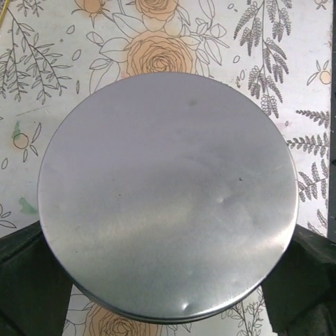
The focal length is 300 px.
Query: Can you tell how far the round silver tin @ (168, 189) is from the camera? Use a full sentence.
Result: The round silver tin @ (168, 189) lies at roughly 9.1 cm from the camera.
Query: How far does the camera sit from the surface at (155, 112)? Use a full sentence.
Result: From where the picture was taken, the surface at (155, 112) is about 10.1 cm away.
Query: What distance separates the surface at (24, 309) from the camera? Use a full sentence.
Result: The camera sees the surface at (24, 309) at a depth of 8.7 cm.
Query: Quick one: depth of the surface at (185, 210)? Use a full sentence.
Result: The estimated depth of the surface at (185, 210) from the camera is 8.9 cm.
